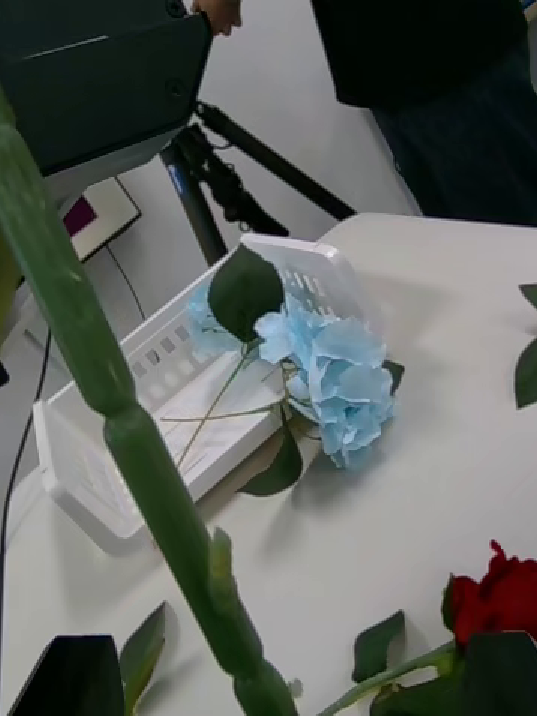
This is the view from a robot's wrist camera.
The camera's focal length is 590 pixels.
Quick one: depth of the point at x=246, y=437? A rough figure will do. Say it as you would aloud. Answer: Fifty-eight centimetres.
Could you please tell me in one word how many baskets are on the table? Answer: One
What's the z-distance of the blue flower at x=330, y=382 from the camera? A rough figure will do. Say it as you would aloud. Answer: Fifty centimetres.
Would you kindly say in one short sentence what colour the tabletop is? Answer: The tabletop is white.
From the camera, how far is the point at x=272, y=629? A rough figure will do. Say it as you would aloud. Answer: Forty-three centimetres.
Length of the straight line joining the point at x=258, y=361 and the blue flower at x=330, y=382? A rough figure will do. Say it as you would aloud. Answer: Twenty-six centimetres.
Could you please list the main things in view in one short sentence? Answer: In view are a table, a plastic basket, artificial-looking flowers with leaves, a thick green stem and part of a black tripod-like stand.
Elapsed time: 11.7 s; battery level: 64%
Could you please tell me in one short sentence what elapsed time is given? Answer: The elapsed time given is 11.7 s.
